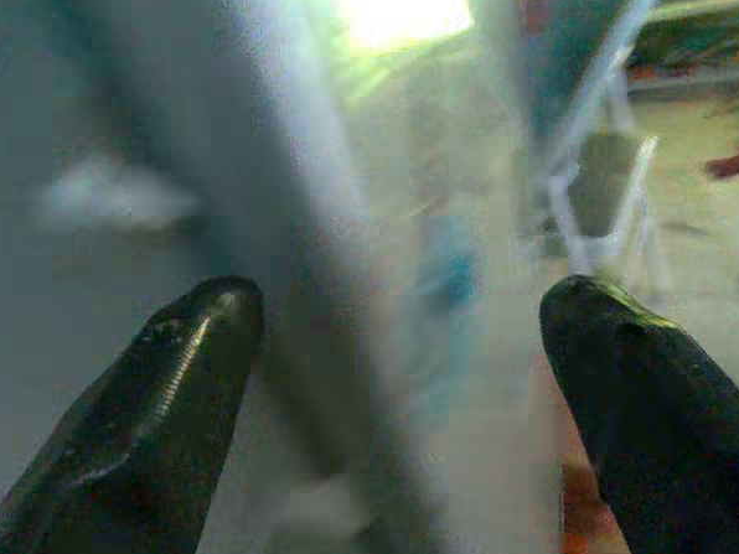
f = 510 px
Pixel (190, 469) is how far from the camera, in cm? No need to be exact. Write numbers in words.
Answer: Seven centimetres
I'm trying to tell which is farther from the camera, pixel (608, 337) or pixel (546, 341).
Answer: Pixel (546, 341)
distance from camera to pixel (221, 422), in cm? No need to be exact. Write numbers in words.
Answer: Eight centimetres
What is the Euclidean distance between pixel (221, 422) and pixel (608, 337), in cm? No need to be exact. Write numbers in words.
Answer: Six centimetres
Compare the depth of pixel (568, 258) and pixel (640, 332). Which is farther?
Answer: Pixel (568, 258)
